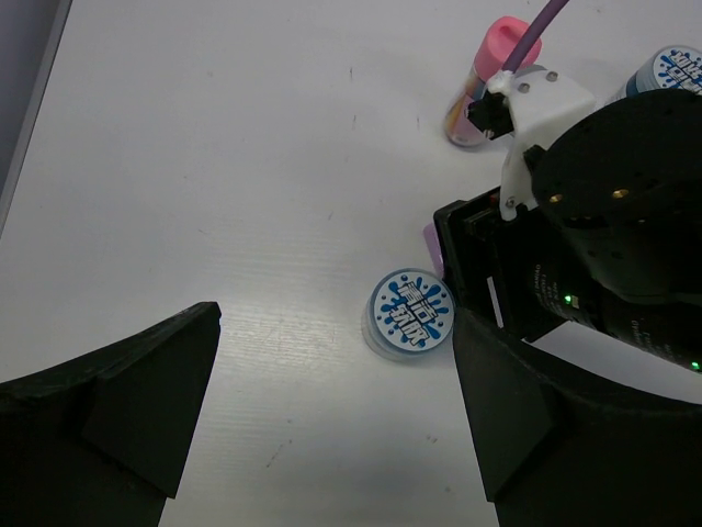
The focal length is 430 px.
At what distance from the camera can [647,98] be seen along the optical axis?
0.468ft

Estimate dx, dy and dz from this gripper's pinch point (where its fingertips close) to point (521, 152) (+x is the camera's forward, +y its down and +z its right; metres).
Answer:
(0.072, -0.076, 0.094)

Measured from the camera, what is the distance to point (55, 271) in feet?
1.214

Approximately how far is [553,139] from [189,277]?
0.300 m

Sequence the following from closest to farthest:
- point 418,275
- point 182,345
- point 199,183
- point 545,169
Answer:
1. point 182,345
2. point 545,169
3. point 418,275
4. point 199,183

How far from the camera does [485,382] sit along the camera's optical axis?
0.368 ft

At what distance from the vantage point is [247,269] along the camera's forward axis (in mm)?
381

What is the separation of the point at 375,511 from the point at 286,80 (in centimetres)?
40.2

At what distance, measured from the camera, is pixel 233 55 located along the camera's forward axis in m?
0.438

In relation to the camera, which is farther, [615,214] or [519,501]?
[615,214]

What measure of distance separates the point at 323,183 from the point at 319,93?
99 mm

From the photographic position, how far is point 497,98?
22.4cm

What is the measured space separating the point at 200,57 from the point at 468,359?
43.4cm

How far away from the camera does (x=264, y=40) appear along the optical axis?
44.5 centimetres

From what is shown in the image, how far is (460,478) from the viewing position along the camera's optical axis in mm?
347

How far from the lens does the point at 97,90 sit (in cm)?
41.9

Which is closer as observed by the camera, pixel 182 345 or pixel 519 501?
pixel 519 501

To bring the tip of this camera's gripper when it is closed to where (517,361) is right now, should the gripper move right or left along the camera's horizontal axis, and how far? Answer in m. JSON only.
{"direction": "right", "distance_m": 0.042}

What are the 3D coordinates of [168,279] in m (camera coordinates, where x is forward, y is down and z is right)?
(0.374, 0.010, -0.159)

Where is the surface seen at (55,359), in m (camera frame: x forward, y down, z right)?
(0.351, 0.076, -0.244)

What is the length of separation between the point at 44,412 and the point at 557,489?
85mm

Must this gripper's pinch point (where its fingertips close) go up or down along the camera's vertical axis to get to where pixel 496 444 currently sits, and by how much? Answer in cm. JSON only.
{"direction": "down", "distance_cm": 2.6}

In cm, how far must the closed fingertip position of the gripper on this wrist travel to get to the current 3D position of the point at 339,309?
22.9

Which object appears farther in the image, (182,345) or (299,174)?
(299,174)

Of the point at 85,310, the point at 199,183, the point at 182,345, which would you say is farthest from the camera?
the point at 199,183

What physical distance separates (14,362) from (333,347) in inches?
10.29

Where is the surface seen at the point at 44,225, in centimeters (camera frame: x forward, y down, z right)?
(38.0, -3.7, -27.3)
